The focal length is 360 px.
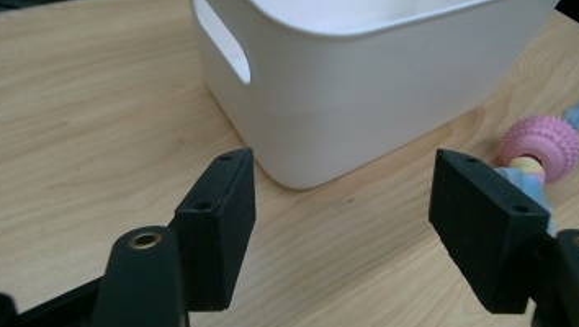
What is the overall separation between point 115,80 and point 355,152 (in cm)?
22.6

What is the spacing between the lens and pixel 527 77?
386 millimetres

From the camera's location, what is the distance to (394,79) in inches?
7.88

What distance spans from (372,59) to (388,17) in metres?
0.268

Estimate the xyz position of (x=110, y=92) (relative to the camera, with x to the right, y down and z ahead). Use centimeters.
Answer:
(-15.6, -6.2, 31.7)

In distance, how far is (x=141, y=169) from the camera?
0.274 metres

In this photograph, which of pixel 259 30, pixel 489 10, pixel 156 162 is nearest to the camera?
pixel 259 30

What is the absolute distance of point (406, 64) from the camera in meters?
0.194

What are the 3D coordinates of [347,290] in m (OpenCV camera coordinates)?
(0.039, 0.084, 0.234)

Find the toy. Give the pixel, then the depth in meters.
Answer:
(538,147), 0.259 meters

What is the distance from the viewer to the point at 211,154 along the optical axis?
288 mm

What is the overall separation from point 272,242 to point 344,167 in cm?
7.6

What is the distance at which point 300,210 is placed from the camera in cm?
26.6

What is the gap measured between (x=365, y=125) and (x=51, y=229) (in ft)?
0.712

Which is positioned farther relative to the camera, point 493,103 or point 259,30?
point 493,103

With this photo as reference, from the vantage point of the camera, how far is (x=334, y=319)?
0.733 ft

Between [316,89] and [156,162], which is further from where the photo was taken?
[156,162]

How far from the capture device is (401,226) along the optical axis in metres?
0.265
